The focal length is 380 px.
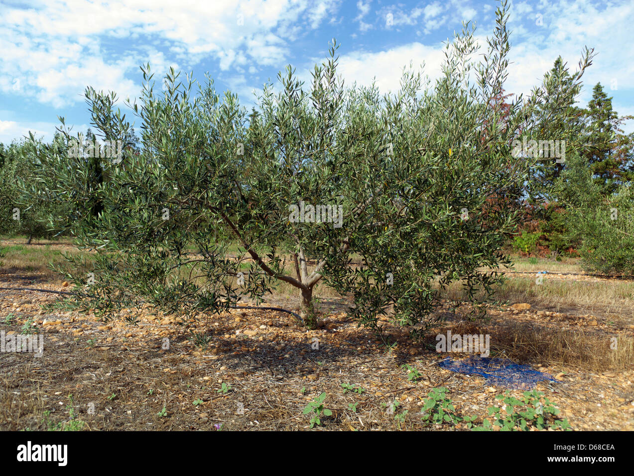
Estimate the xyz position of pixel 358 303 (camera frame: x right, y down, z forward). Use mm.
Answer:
(718, 1135, 6655)

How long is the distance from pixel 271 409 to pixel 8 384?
13.4 ft

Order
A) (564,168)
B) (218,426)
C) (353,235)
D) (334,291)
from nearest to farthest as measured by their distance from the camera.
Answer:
(218,426), (353,235), (334,291), (564,168)

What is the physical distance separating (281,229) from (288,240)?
96 centimetres

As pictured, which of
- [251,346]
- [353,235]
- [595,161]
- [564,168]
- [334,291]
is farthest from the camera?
[595,161]

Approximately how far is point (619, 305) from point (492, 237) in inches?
379

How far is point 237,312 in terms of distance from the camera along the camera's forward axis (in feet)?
35.6

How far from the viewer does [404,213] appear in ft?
19.9

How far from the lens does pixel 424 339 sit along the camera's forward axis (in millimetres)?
8156

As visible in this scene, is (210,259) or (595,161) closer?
(210,259)

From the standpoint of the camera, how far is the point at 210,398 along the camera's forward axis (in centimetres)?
573

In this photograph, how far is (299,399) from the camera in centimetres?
577

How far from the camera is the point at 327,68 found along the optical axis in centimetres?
603

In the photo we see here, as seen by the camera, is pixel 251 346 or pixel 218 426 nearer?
pixel 218 426

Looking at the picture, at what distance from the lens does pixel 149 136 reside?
18.1 feet

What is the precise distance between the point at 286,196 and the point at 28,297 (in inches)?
440

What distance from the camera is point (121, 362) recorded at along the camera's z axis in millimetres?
7077

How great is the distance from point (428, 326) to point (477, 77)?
4533mm

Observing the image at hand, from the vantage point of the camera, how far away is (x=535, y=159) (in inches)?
227

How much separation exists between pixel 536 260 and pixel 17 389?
2919 cm

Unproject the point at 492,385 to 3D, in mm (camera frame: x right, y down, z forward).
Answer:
(2880, 2415, 6295)

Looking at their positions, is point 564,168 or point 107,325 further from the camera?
point 564,168

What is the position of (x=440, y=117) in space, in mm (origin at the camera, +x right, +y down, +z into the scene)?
(2097, -2038, 6503)
